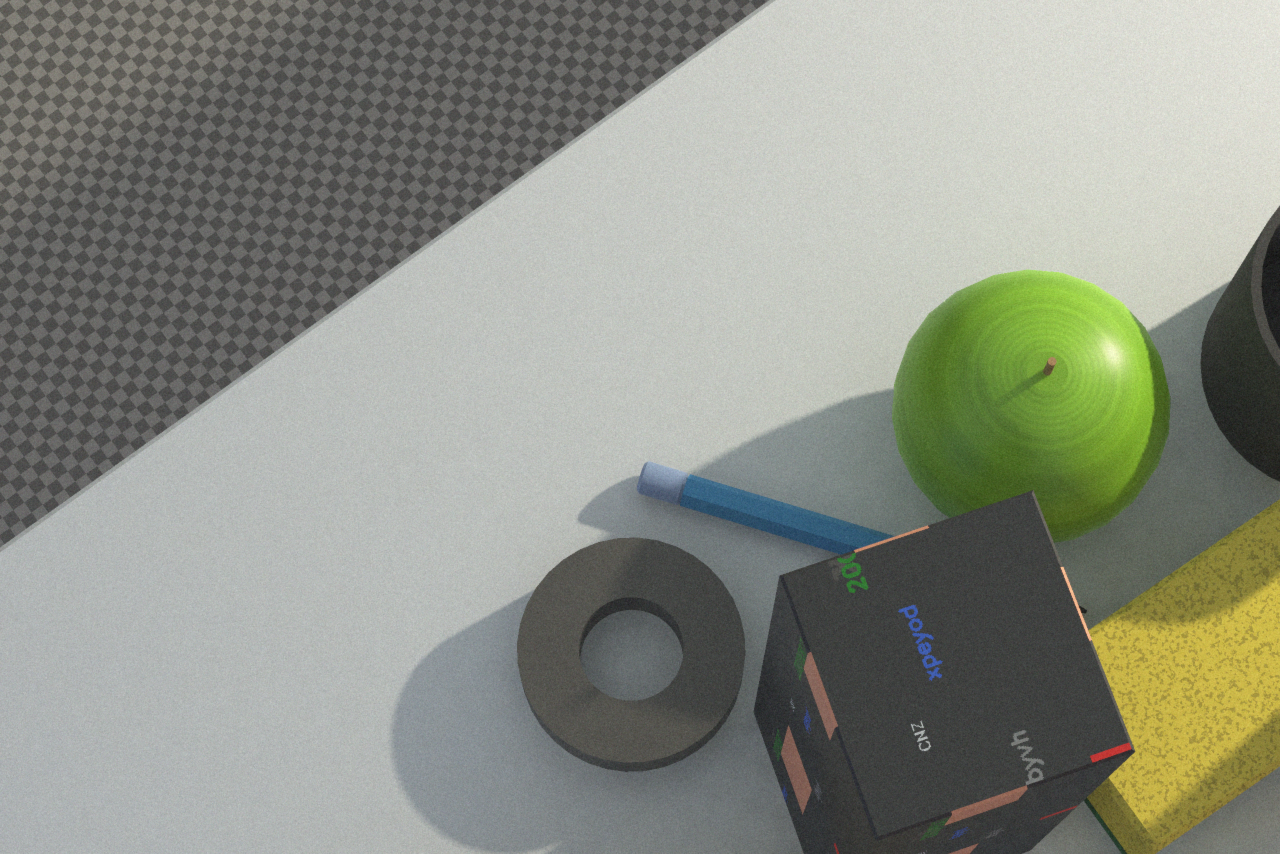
The z-distance from the camera to the point at column 946, row 353 is 82 centimetres.
Relative to the camera, the box seen at column 937, row 691 sits at a depth of 66 centimetres.
The distance from the camera to the point at column 523, row 800 is 85 centimetres.
The point at column 853, row 163 lies at roughly 91 centimetres from the camera.
The direct distance between the point at column 1221, row 611 and the box seen at column 937, row 691 works out to 19 centimetres.
The distance from the camera to the point at column 1221, row 611 comes out to 82 centimetres.
Straight-line distance, the point at column 853, row 163 to the point at column 523, row 800: 23 centimetres.
